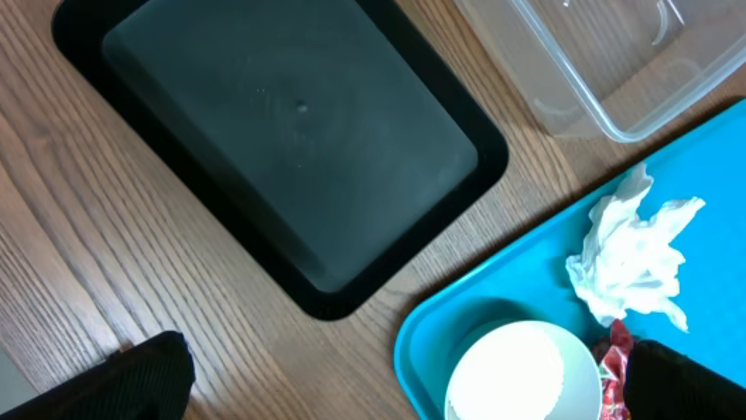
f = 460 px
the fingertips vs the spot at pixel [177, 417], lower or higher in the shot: higher
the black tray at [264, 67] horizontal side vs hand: left
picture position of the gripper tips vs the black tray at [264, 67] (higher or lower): lower
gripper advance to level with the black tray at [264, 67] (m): 0.276
